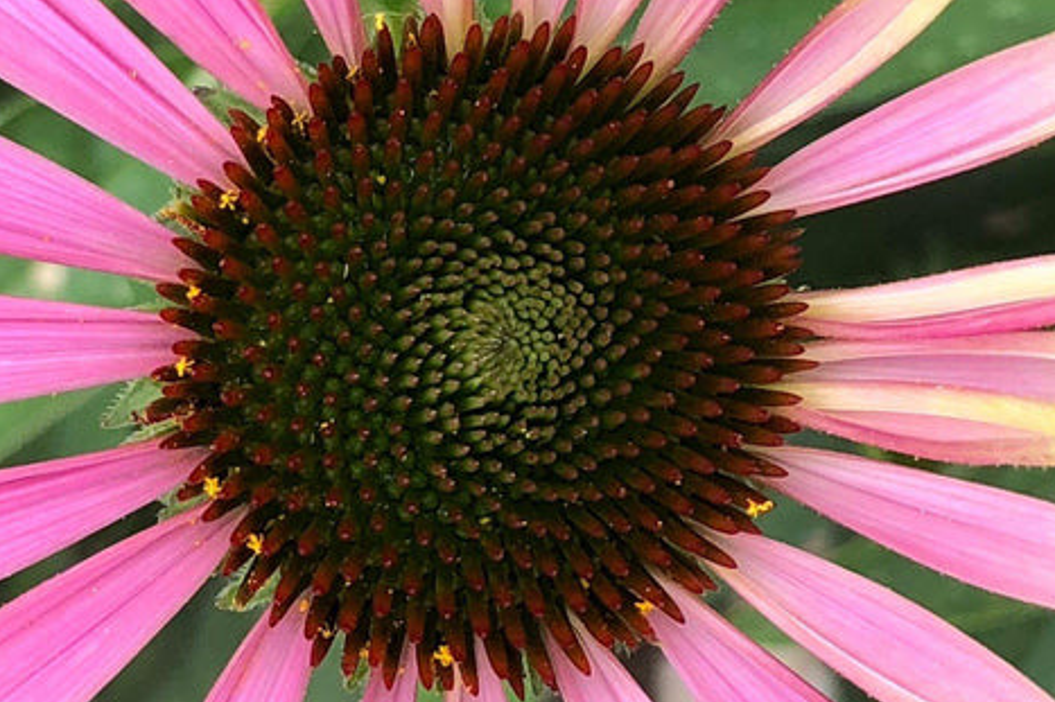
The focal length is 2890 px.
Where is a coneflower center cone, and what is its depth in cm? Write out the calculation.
Pixel: (480, 351)
Edges: (349, 667), (608, 48)
Apparent size = sqrt((608 - 349)^2 + (667 - 48)^2) = 671 px
Actual size: about 3.4 cm
Depth = focal length * actual size / apparent size = 2890 * 3.4 / 671 = 14.6 cm
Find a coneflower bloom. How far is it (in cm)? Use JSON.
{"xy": [373, 402], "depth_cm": 14.6}
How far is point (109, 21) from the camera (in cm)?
13.4
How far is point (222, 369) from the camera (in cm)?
14.7
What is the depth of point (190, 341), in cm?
14.8
